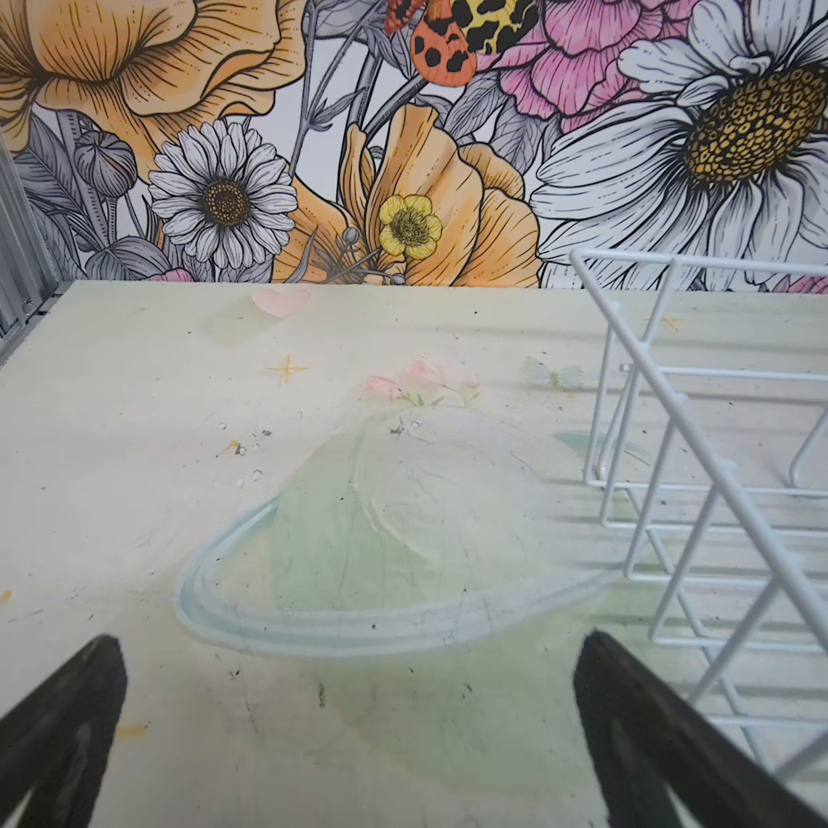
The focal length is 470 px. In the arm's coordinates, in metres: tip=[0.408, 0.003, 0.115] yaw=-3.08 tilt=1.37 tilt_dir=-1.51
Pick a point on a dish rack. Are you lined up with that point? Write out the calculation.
Dish rack: at (794, 720)
Spot straight below the gripper: (341, 813)
Offset right in the image: about 0.178 m
Offset up in the image: about 0.026 m
Image right, in the arm's axes = (cos(yaw), sin(yaw)) = (cos(-3.08), sin(-3.08)) = (-0.998, -0.062)
Image up, in the arm's axes = (-sin(yaw), cos(yaw)) = (0.062, -0.998)
Move = offset right * image right + offset up * image up = 0.178 * (-0.998, -0.062) + 0.026 * (0.062, -0.998) = (-0.176, -0.037) m
Goal = tip + move = (0.408, 0.003) + (-0.176, -0.037) = (0.232, -0.034) m
Length of the move = sqrt((-0.176)^2 + (-0.037)^2) = 0.180 m
Lined up (within 0.02 m)? 0.180 >= 0.02, so no
